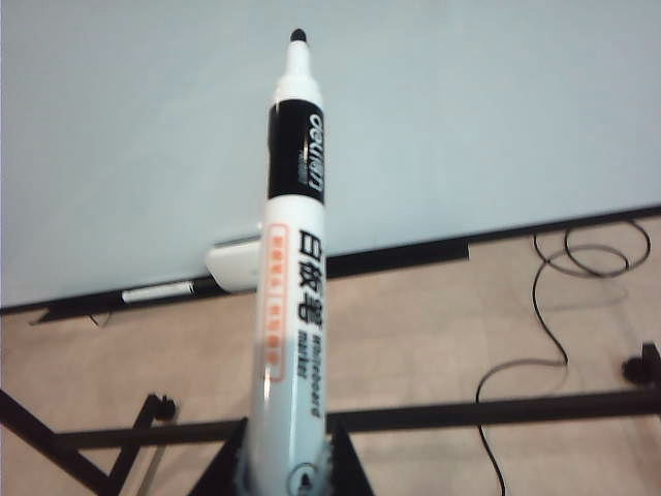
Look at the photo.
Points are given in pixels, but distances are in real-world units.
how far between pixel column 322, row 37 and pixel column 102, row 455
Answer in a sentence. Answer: As the crow flies, pixel column 322, row 37 to pixel column 102, row 455 is 1337 millimeters.
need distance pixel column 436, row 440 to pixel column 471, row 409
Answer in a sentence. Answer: The distance from pixel column 436, row 440 to pixel column 471, row 409 is 376 millimeters.
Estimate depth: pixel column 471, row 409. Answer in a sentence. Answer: The distance from the camera to pixel column 471, row 409 is 725 millimeters.
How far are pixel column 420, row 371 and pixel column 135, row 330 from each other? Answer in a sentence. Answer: A string stretched from pixel column 420, row 371 to pixel column 135, row 330 would measure 1111 millimeters.
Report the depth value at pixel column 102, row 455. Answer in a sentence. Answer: Pixel column 102, row 455 is at a depth of 1303 millimeters.
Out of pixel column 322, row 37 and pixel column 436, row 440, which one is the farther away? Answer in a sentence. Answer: Measured from the camera, the farther of pixel column 322, row 37 and pixel column 436, row 440 is pixel column 436, row 440.
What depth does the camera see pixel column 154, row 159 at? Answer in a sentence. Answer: Pixel column 154, row 159 lies at roughly 500 millimeters from the camera.
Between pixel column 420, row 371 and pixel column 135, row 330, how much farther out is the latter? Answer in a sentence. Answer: Along the optical axis, pixel column 135, row 330 is offset behind pixel column 420, row 371 by 549 millimeters.
